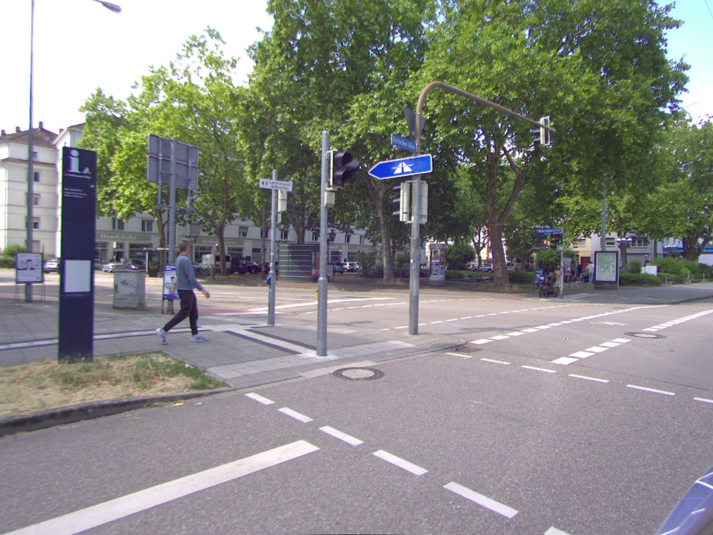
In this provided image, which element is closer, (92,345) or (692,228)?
(92,345)

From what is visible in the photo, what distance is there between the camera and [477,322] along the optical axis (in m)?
11.4

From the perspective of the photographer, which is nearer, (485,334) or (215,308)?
(485,334)

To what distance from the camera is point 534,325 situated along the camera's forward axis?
10768mm

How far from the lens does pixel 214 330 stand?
896cm

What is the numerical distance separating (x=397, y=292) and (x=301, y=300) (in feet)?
29.4

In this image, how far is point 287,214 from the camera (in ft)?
181

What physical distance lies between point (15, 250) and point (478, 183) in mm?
52960

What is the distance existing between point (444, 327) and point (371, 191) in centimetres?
2136

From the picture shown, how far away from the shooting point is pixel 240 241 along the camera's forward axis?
2683 inches

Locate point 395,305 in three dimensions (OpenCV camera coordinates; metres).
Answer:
(1.38, 1.29, 15.66)

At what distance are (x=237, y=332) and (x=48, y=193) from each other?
211 feet

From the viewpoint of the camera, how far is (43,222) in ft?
193

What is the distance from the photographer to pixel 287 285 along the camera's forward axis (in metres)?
30.6

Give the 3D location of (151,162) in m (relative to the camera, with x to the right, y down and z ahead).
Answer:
(-5.15, -2.53, 11.06)

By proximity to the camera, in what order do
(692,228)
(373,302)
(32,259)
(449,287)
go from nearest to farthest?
1. (373,302)
2. (449,287)
3. (32,259)
4. (692,228)

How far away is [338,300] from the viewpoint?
17.2 m

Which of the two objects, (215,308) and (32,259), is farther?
(32,259)

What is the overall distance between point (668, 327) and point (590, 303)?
747cm

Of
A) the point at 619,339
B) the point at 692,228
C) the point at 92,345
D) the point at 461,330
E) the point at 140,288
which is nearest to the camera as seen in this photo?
the point at 92,345

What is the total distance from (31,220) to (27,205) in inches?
71.3

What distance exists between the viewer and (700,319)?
12.2 metres

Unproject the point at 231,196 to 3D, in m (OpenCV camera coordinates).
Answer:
(-11.20, -6.08, 39.47)
